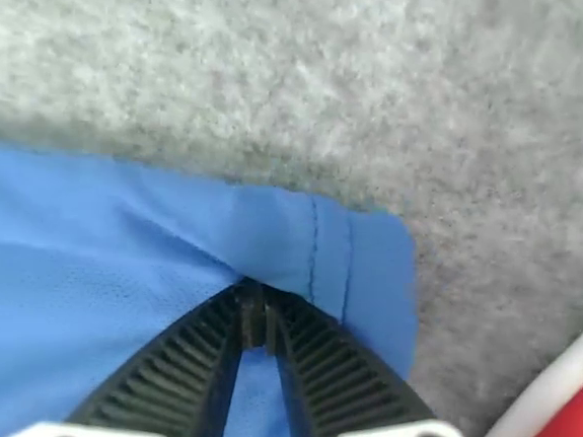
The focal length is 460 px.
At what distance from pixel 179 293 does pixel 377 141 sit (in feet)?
0.204

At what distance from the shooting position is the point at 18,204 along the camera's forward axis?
10.6 centimetres

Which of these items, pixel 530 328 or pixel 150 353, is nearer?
pixel 150 353

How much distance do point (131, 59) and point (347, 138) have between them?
0.176ft

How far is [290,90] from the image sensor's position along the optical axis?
109 mm

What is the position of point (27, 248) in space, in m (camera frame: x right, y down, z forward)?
(-0.064, 0.007, 0.111)

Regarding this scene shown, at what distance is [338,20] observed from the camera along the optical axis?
0.104 m

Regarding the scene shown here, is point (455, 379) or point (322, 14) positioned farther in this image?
point (455, 379)

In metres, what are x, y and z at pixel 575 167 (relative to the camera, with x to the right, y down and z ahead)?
(0.071, -0.013, 0.116)

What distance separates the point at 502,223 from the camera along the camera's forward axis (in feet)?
0.391

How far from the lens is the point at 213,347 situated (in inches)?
3.93

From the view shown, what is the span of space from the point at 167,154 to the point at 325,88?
0.041 metres

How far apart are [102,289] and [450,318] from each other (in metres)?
0.092

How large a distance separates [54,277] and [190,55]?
6.3 cm

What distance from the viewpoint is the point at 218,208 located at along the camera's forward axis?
0.113m

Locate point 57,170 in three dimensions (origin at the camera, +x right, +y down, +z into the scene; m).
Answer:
(-0.053, -0.011, 0.105)

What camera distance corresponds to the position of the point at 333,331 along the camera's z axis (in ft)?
0.349

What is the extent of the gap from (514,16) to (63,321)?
0.129 meters

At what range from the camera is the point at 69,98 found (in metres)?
0.109

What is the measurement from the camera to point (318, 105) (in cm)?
11.0
